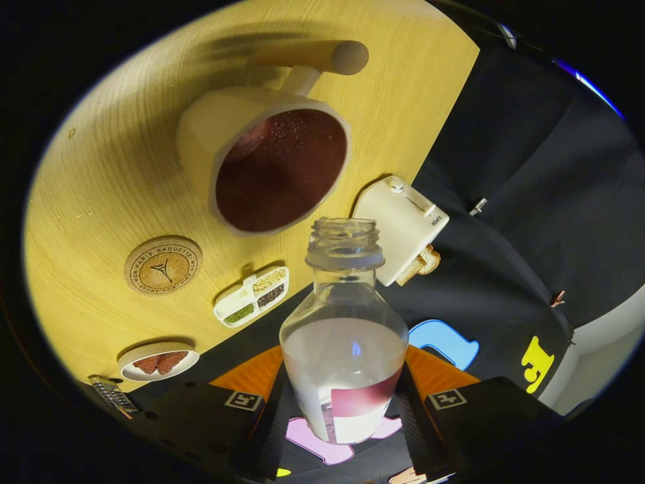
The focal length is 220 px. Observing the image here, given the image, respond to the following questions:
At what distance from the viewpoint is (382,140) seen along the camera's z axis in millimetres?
339

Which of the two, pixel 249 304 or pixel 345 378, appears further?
pixel 249 304

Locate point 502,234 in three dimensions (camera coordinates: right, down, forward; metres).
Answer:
(0.898, -0.053, 0.835)

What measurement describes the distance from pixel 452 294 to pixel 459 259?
18.7 centimetres

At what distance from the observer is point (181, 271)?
20.3cm

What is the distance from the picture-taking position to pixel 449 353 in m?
0.54

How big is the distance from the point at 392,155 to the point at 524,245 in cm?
95.0

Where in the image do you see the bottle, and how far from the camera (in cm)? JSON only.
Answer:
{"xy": [344, 323], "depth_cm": 8.2}

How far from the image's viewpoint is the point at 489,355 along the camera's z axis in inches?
20.79

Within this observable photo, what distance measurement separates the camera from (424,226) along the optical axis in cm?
34.9

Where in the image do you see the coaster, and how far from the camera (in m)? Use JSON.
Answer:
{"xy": [162, 265], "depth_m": 0.176}

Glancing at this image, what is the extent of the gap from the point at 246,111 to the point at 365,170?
35.0 centimetres

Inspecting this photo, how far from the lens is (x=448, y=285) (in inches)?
27.29

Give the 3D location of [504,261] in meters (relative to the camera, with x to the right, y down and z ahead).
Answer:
(0.867, 0.097, 0.790)

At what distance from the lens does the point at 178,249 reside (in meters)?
0.18

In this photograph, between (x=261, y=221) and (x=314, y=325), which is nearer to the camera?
(x=314, y=325)

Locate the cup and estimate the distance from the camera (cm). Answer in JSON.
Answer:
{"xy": [268, 165], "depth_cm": 14.2}

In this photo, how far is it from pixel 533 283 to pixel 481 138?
2.878 feet

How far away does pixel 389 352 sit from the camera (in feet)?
0.26

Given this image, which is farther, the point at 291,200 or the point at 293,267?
the point at 293,267
